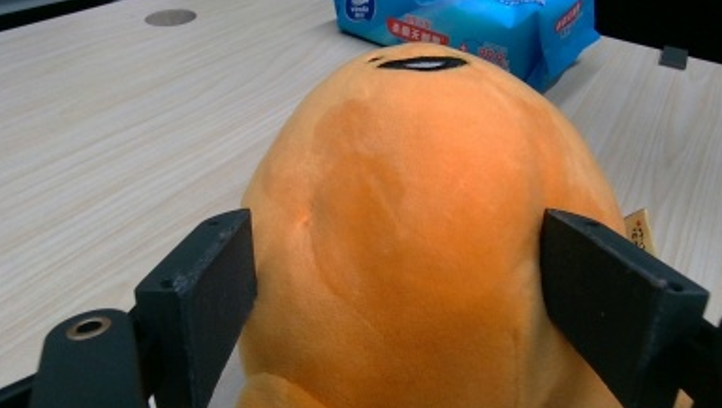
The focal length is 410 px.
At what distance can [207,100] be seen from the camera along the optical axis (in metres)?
0.30

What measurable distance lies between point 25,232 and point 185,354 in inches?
7.70

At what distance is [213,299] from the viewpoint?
7.2cm

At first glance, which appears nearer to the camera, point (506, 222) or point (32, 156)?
point (506, 222)

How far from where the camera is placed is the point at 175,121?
27.6 cm

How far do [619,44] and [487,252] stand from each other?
42.2cm

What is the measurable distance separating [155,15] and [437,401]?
0.46m

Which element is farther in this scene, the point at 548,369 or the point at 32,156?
the point at 32,156

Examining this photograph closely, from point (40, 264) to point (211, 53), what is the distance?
0.23 m

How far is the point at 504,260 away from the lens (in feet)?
0.29

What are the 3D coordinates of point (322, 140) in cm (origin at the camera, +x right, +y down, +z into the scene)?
(-0.9, -1.6, 10.0)

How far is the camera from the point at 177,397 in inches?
2.61

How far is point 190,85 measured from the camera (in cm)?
31.1

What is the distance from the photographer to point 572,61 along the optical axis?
0.36 metres

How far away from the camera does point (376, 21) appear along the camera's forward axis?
0.35 metres

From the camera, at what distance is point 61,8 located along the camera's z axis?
1626 mm

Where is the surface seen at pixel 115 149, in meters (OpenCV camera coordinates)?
(-0.152, -0.034, 0.251)

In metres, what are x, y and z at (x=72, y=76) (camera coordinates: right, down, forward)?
(-0.226, -0.100, 0.316)

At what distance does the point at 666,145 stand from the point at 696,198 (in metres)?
0.05

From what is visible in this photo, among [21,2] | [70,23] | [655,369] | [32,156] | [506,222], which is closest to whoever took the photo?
[655,369]

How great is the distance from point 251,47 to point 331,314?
0.33m

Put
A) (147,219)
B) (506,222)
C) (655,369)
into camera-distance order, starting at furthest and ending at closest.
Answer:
(147,219) → (506,222) → (655,369)

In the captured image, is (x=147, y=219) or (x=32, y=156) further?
(x=32, y=156)
